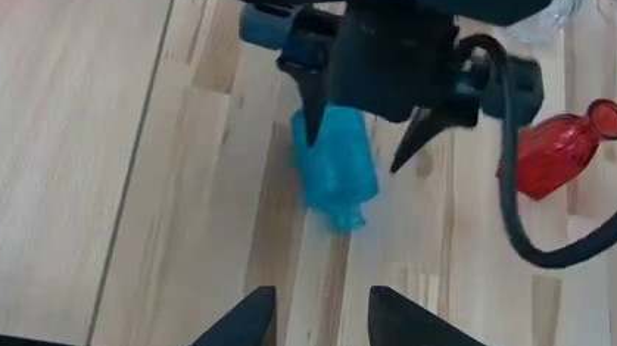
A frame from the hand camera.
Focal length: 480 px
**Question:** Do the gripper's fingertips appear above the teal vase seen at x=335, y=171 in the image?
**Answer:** no

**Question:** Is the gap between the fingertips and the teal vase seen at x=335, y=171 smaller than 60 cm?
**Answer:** yes

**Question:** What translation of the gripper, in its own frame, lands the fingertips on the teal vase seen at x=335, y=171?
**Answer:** right: 3.0 cm, down: 4.0 cm, forward: 29.8 cm

